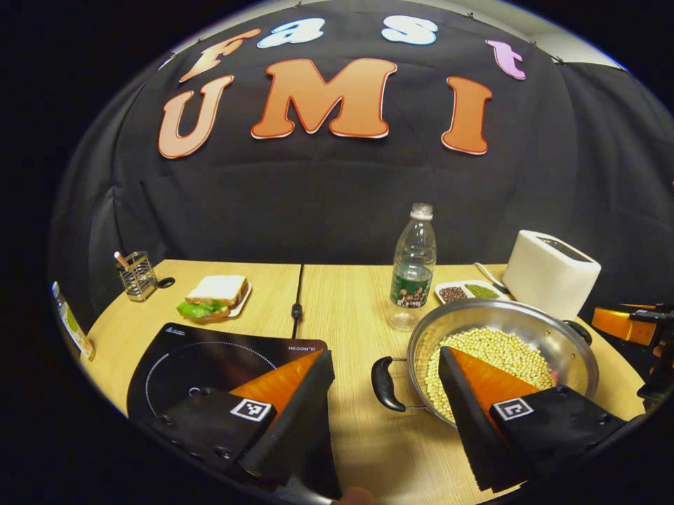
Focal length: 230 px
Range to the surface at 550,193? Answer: 19.1 inches
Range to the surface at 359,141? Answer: 19.7 inches
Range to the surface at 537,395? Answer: 1.8 inches
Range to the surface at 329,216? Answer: 23.7 inches
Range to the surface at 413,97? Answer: 16.8 inches
